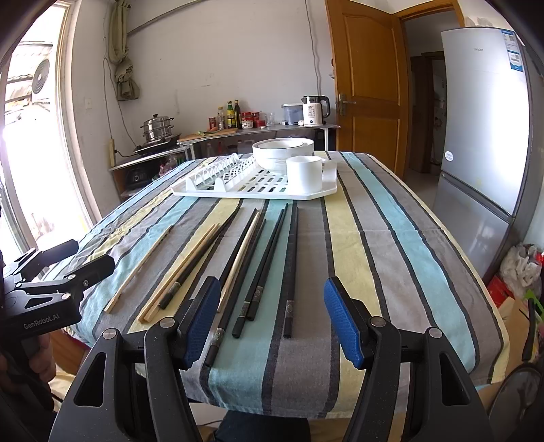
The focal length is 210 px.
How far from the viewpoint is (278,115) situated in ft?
5.559

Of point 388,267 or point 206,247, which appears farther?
point 206,247

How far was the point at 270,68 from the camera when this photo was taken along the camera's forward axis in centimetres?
146.1

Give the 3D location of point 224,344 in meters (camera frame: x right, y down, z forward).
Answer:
(-0.040, 0.102, 0.160)

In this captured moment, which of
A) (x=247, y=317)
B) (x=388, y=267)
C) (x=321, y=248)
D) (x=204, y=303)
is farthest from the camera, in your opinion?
(x=321, y=248)

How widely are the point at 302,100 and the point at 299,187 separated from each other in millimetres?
1316

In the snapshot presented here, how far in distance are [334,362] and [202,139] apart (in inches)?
59.46

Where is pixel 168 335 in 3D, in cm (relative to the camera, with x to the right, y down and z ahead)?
(-3.8, 4.0, 6.5)

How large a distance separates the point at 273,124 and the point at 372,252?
1.684 meters

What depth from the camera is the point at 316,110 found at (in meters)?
1.316

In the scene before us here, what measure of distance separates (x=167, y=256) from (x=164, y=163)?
1.517m

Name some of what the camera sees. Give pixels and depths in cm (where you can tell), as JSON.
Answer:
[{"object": "white dish rack", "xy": [258, 190]}, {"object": "black chopsticks", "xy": [269, 258], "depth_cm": 25.5}, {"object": "white cup", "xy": [303, 174], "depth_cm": 36.7}]

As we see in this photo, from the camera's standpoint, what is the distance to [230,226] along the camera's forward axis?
328 millimetres

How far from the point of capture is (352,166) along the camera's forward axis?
56.2 centimetres

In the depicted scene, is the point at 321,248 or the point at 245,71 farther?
the point at 245,71

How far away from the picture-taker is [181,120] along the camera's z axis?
161.9 cm

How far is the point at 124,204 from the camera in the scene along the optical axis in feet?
1.569

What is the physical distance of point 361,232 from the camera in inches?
11.33
